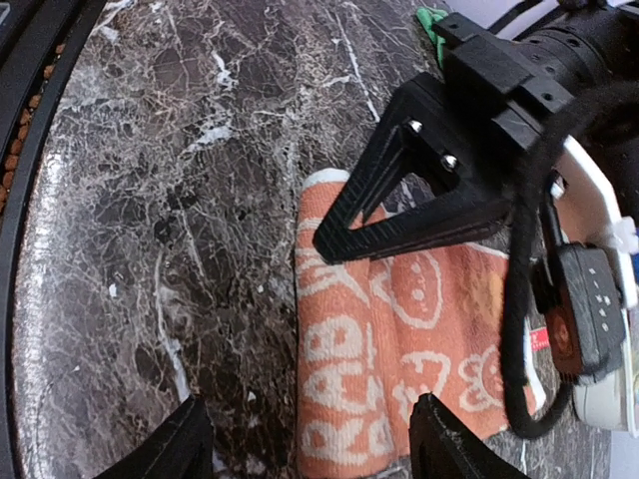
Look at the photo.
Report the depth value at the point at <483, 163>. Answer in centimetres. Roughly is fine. The range from the camera to the point at <483, 163> is 11 centimetres.
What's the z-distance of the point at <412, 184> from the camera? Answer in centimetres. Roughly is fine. In this image, the depth of the point at <412, 184> is roughly 23 centimetres.
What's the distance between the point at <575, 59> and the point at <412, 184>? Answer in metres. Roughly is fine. From the point at <575, 59> to the point at <412, 184> it is 0.14 metres.
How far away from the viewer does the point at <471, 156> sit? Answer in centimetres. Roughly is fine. The distance from the camera to the point at <471, 156> is 11 centimetres.
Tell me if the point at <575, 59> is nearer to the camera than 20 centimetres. Yes.
